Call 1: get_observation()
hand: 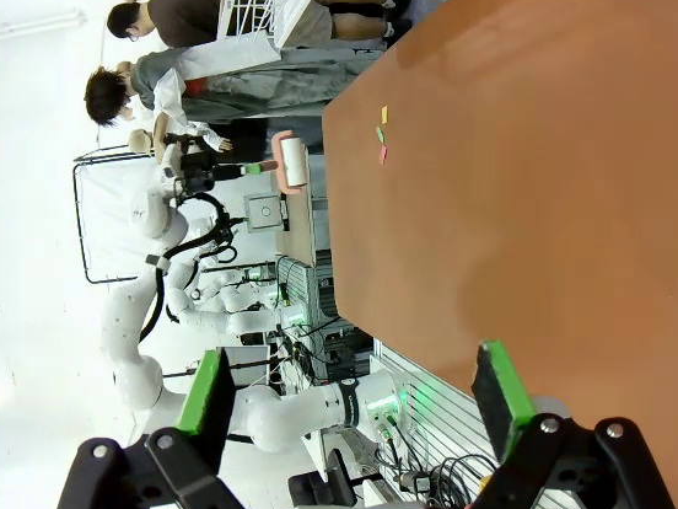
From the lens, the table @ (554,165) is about 1.5 feet away.
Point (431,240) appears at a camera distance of 2.5 feet.
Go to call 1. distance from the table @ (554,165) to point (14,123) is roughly 11.5 feet
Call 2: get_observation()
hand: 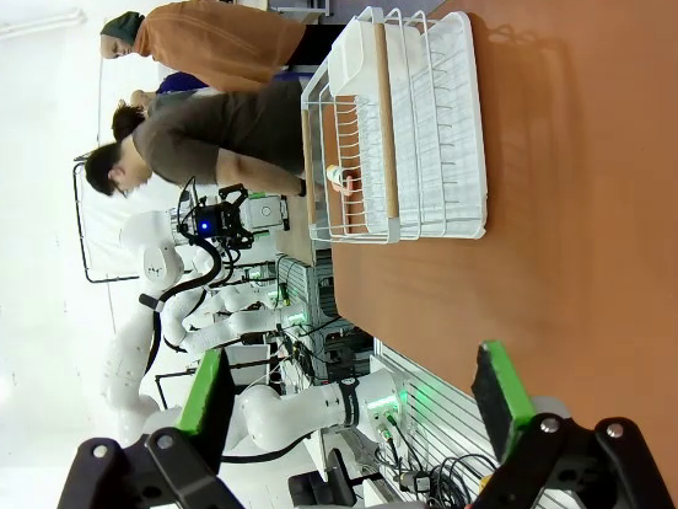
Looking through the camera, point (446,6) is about 2.0 feet away.
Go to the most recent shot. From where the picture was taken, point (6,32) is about 8.1 feet away.
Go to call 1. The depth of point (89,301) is 9.1 feet.
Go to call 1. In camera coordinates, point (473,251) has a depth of 2.1 feet.
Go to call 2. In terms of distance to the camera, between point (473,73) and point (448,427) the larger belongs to point (448,427).
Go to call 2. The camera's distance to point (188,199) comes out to 3.4 feet.
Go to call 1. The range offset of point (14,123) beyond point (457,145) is 6.3 feet.
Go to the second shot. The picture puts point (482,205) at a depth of 1.9 feet.
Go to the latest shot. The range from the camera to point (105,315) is 9.3 feet.
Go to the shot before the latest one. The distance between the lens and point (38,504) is 8.4 feet.
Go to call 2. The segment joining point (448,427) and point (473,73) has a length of 2.3 feet.
